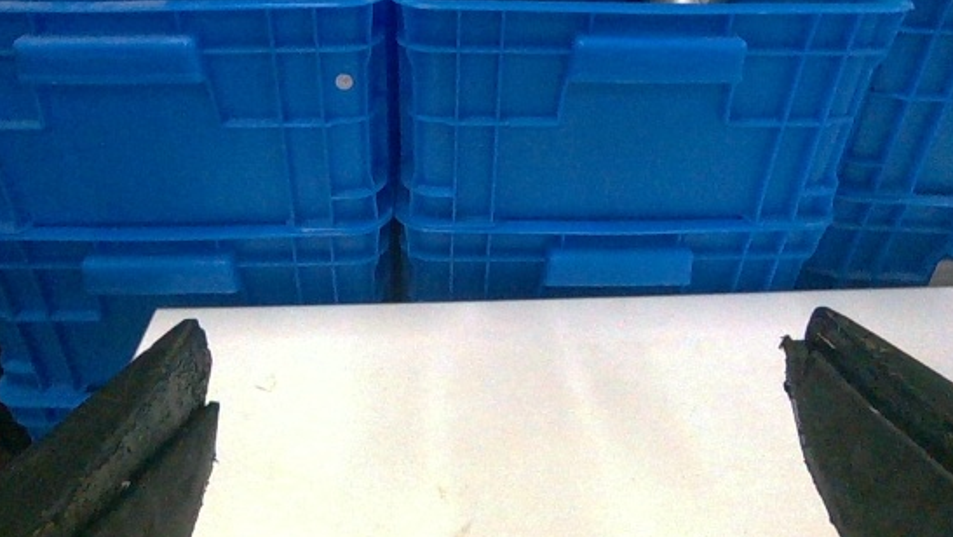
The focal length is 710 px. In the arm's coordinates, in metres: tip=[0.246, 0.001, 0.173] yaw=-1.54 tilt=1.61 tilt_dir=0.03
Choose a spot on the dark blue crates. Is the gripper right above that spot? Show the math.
Dark blue crates: pixel (473, 101)
Going straight down, the gripper lands: below the image
Error right in the image ≈ 0.011 m
Error up in the image ≈ 0.335 m
Image right, in the arm's axes = (cos(yaw), sin(yaw)) = (cos(-1.54), sin(-1.54)) = (0.031, -1.000)
Image up, in the arm's axes = (-sin(yaw), cos(yaw)) = (1.000, 0.031)
Move = error right * image right + error up * image up = 0.011 * (0.031, -1.000) + 0.335 * (1.000, 0.031) = (0.335, -0.001) m
New position = tip + move = (0.246, 0.001) + (0.335, -0.001) = (0.581, 0.000) m
Length of the move = sqrt(0.335^2 + (-0.001)^2) = 0.335 m
Lined up (within 0.02 m)? 0.335 >= 0.02, so no
